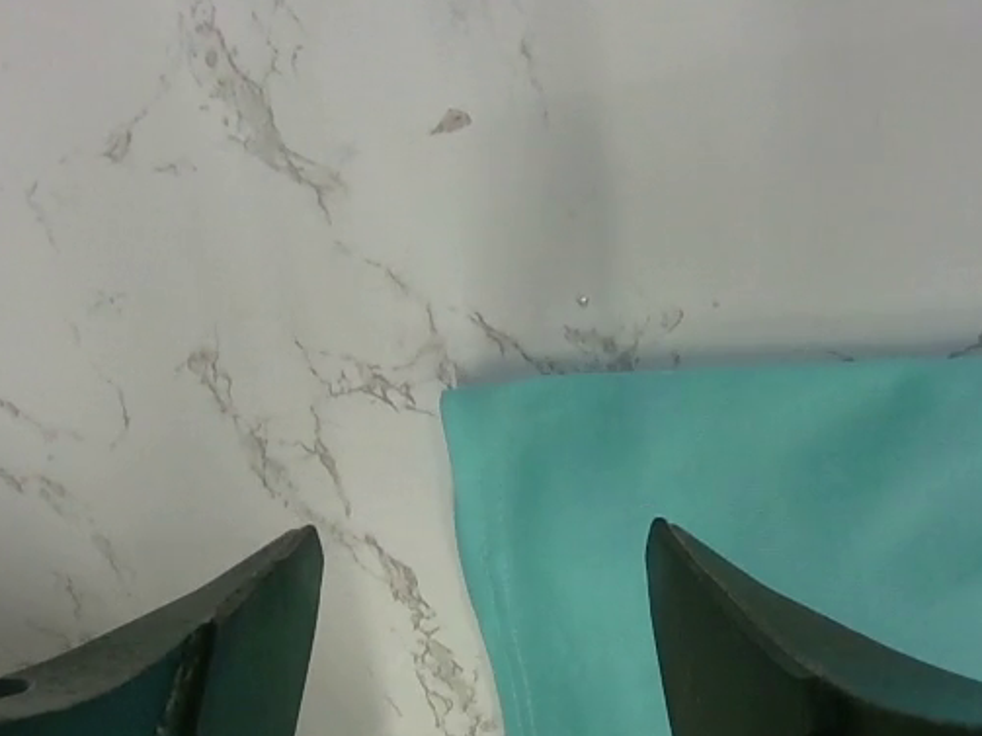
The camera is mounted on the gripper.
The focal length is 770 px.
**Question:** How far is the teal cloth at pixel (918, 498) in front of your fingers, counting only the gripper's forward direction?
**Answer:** About 4.1cm along the axis.

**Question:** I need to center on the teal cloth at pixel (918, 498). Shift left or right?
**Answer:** Right, as far as I can tell.

